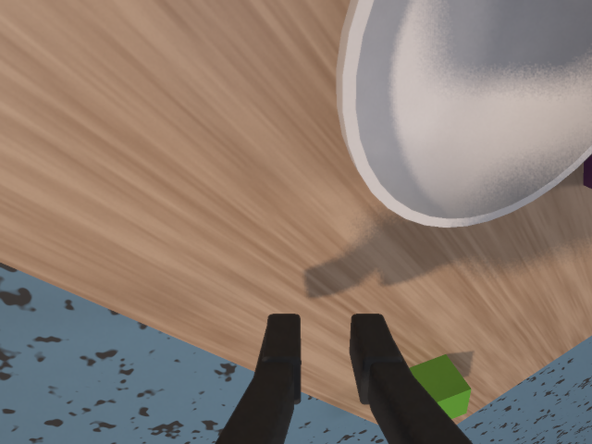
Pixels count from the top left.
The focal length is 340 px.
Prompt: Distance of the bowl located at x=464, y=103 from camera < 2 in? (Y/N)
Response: N

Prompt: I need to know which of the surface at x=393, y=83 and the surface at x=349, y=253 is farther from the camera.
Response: That would be the surface at x=349, y=253.

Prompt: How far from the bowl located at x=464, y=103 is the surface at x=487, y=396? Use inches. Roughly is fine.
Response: I get 9 in.

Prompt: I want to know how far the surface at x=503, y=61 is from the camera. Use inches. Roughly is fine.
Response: That's 4 in.

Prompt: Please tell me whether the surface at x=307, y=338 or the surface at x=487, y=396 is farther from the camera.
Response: The surface at x=487, y=396, by depth.

